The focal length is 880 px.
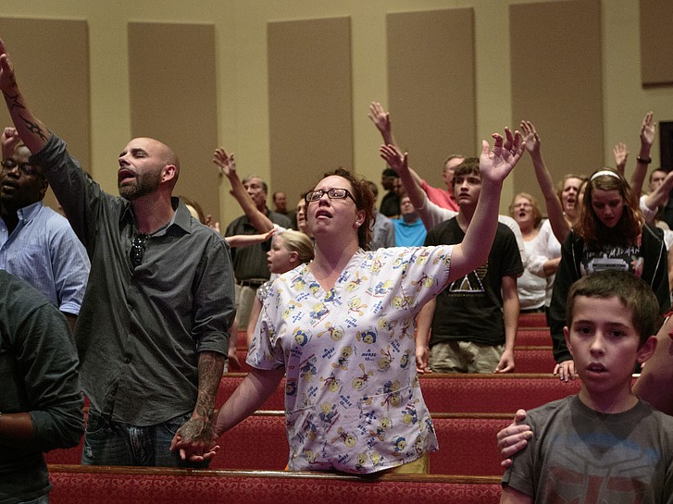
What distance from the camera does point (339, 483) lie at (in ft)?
6.87

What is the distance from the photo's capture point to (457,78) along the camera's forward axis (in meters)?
8.87

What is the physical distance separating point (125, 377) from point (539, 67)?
23.5 ft

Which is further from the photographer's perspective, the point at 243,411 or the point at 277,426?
the point at 277,426

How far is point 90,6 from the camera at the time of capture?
356 inches

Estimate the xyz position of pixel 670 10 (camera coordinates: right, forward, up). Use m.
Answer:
(3.19, 8.38, 2.31)

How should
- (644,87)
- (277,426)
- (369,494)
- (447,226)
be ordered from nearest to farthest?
(369,494) < (277,426) < (447,226) < (644,87)

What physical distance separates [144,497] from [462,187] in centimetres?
192

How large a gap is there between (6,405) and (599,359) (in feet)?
3.65

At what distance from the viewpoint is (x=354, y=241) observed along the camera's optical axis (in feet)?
7.54

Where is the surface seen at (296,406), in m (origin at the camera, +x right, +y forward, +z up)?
(-0.10, 2.16, -0.38)

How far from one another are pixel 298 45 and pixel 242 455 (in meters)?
6.66

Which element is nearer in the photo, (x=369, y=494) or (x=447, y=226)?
(x=369, y=494)

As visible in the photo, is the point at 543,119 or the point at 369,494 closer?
the point at 369,494

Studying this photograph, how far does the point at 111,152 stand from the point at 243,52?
1725mm

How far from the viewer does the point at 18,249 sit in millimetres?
2905

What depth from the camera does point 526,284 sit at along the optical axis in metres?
5.20

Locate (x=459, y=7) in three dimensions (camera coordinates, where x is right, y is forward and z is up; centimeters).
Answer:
(124, 885, 247)

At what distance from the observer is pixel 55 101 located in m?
8.89

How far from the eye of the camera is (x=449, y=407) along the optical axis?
3.43 metres

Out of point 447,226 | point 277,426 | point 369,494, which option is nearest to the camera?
point 369,494

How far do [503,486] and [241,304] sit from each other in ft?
13.9

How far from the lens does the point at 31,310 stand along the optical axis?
1.71 m
